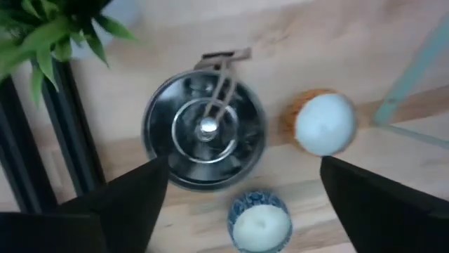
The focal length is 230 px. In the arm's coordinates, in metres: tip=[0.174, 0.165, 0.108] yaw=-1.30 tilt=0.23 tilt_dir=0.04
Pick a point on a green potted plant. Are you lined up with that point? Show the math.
Green potted plant: pixel (45, 25)
Going straight down, the gripper lands at: (236, 147)
Error right in the picture ≈ -0.098 m
Error up in the picture ≈ 0.070 m
Picture right, in the arm's axes = (cos(yaw), sin(yaw)) = (cos(-1.30), sin(-1.30)) = (0.267, -0.964)
Picture up, in the arm's axes = (-sin(yaw), cos(yaw)) = (0.964, 0.267)
Move = error right × picture right + error up × picture up = -0.098 × (0.267, -0.964) + 0.070 × (0.964, 0.267) = (0.041, 0.113) m
Goal = tip + move = (0.174, 0.165) + (0.041, 0.113) = (0.215, 0.278) m
Distance to move = √(0.041² + 0.113²) = 0.120 m
Lined up (within 0.02 m)? 0.120 ≥ 0.02, so no
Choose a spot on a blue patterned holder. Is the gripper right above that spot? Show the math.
Blue patterned holder: pixel (255, 197)
Going straight down, the gripper lands at: (236, 147)
Error right in the picture ≈ 0.028 m
Error up in the picture ≈ -0.069 m
Picture right, in the arm's axes = (cos(yaw), sin(yaw)) = (cos(-1.30), sin(-1.30)) = (0.267, -0.964)
Picture up, in the arm's axes = (-sin(yaw), cos(yaw)) = (0.964, 0.267)
Move = error right × picture right + error up × picture up = 0.028 × (0.267, -0.964) + (-0.069) × (0.964, 0.267) = (-0.059, -0.045) m
Goal = tip + move = (0.174, 0.165) + (-0.059, -0.045) = (0.115, 0.120) m
Distance to move = √((-0.059)² + (-0.045)²) = 0.074 m
Lined up (within 0.02 m)? 0.074 ≥ 0.02, so no
